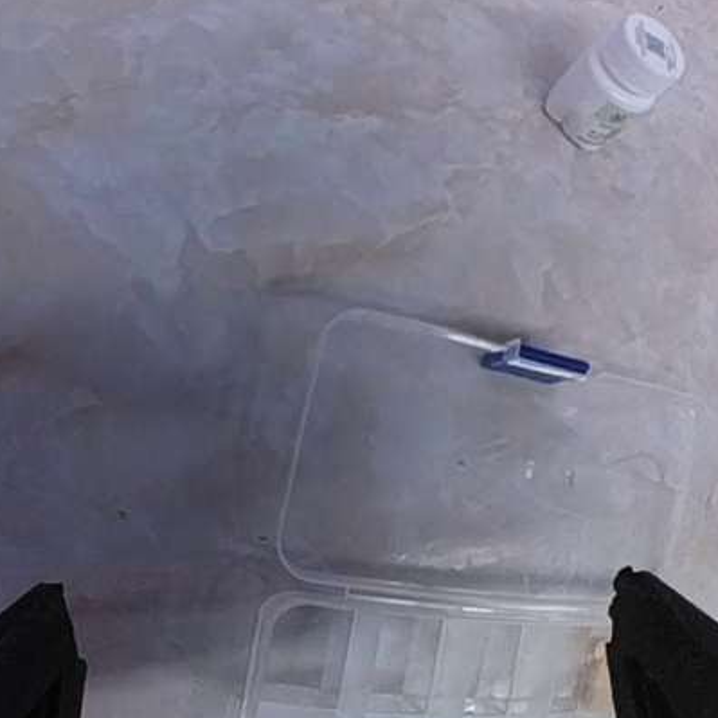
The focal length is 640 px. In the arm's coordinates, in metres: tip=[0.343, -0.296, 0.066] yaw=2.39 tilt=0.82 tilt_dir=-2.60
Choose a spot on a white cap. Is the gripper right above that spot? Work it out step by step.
White cap: at (643, 58)
Going straight down, the gripper lands at: (277, 584)
Offset right in the image ≈ 0.101 m
Offset up in the image ≈ 0.141 m
Image right, in the arm's axes = (cos(yaw), sin(yaw)) = (cos(2.39), sin(2.39)) = (-0.731, 0.683)
Image up, in the arm's axes = (-sin(yaw), cos(yaw)) = (-0.683, -0.731)
Move = offset right × image right + offset up × image up = 0.101 × (-0.731, 0.683) + 0.141 × (-0.683, -0.731) = (-0.170, -0.034) m
New position = tip + move = (0.343, -0.296) + (-0.170, -0.034) = (0.173, -0.330) m
Distance to move = √((-0.170)² + (-0.034)²) = 0.173 m
Lined up (within 0.02 m)? 0.173 ≥ 0.02, so no
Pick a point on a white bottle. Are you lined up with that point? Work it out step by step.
White bottle: at (614, 81)
Going straight down, the gripper lands at: (277, 584)
Offset right in the image ≈ 0.100 m
Offset up in the image ≈ 0.142 m
Image right, in the arm's axes = (cos(yaw), sin(yaw)) = (cos(2.39), sin(2.39)) = (-0.731, 0.683)
Image up, in the arm's axes = (-sin(yaw), cos(yaw)) = (-0.683, -0.731)
Move = offset right × image right + offset up × image up = 0.100 × (-0.731, 0.683) + 0.142 × (-0.683, -0.731) = (-0.170, -0.036) m
New position = tip + move = (0.343, -0.296) + (-0.170, -0.036) = (0.173, -0.332) m
Distance to move = √((-0.170)² + (-0.036)²) = 0.174 m
Lined up (within 0.02 m)? 0.174 ≥ 0.02, so no
